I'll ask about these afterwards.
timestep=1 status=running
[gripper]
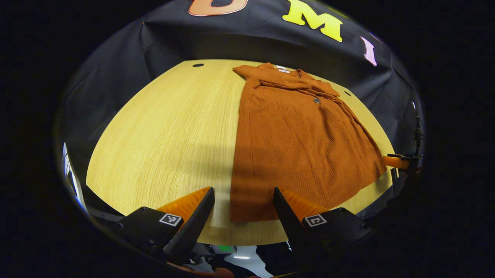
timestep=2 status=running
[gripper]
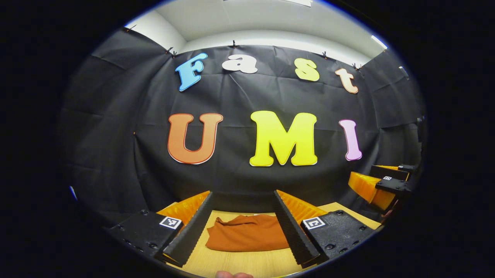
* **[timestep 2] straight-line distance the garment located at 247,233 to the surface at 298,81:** 95.2 centimetres.
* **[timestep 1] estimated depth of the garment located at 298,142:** 18.9 centimetres.
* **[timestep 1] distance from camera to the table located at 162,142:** 17.0 centimetres.
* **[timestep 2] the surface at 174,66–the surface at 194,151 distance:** 70.3 centimetres.
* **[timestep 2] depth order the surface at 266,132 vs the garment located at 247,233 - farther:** The surface at 266,132.
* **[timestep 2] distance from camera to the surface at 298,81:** 63.0 centimetres.
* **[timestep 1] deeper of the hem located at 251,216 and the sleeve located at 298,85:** The sleeve.
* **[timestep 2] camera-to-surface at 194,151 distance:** 56.5 centimetres.
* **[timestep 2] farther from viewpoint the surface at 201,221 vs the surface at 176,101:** The surface at 176,101.
